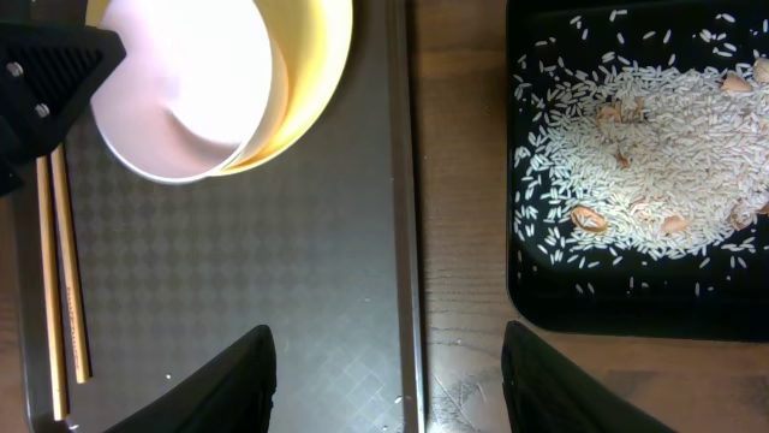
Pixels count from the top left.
TCP approach distance the yellow plate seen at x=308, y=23 - 20 cm
the black tray seen at x=661, y=310 depth along approach from the gripper tips - 11 cm
left or right from the fingertips to the yellow plate - left
